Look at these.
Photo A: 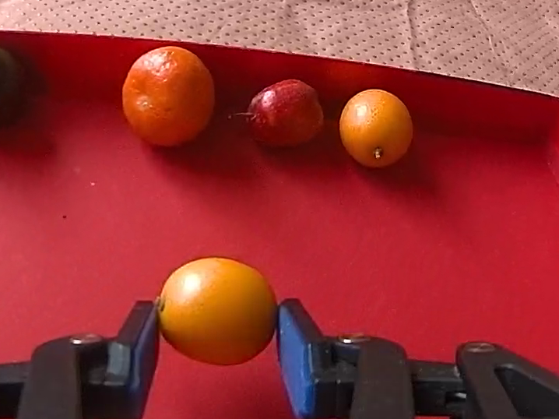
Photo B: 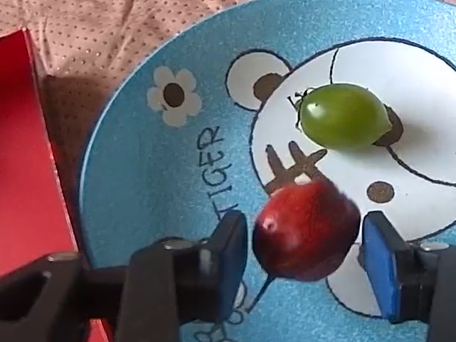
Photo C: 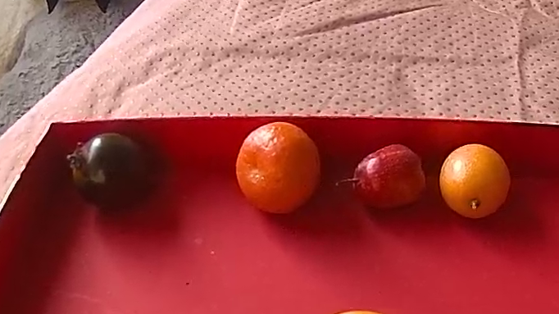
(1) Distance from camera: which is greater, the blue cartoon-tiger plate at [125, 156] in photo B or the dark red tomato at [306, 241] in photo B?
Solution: That's the blue cartoon-tiger plate.
